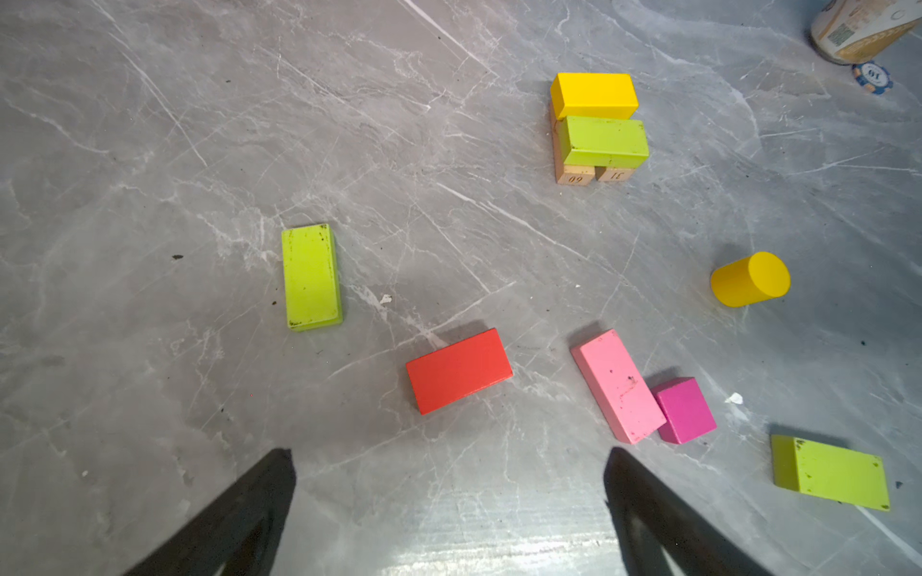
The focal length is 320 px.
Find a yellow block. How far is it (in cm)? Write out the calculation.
Pixel: (584, 94)
Edges: (551, 96), (636, 96)
Apparent size = 636 − 551 = 85 px
Real size ≈ 6.5 cm
Distance = focal length × real size / apparent size = 320 × 6.5 / 85 = 24.5 cm
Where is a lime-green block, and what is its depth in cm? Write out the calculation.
Pixel: (309, 255)
Edges: (305, 227), (316, 327)
Apparent size = √((316 − 305)² + (327 − 227)²) = 101 px
Real size ≈ 6.2 cm
Distance = focal length × real size / apparent size = 320 × 6.2 / 101 = 19.6 cm
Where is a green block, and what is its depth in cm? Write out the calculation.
Pixel: (597, 140)
Edges: (559, 139), (647, 145)
Apparent size = √((647 − 559)² + (145 − 139)²) = 88 px
Real size ≈ 6.4 cm
Distance = focal length × real size / apparent size = 320 × 6.4 / 88 = 23.3 cm
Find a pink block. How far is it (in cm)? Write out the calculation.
Pixel: (619, 389)
Edges: (596, 399), (640, 375)
Apparent size = √((640 − 596)² + (399 − 375)²) = 50 px
Real size ≈ 3.2 cm
Distance = focal length × real size / apparent size = 320 × 3.2 / 50 = 20.5 cm
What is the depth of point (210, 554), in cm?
6.3
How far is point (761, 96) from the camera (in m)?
0.306
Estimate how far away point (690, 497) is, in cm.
20.3
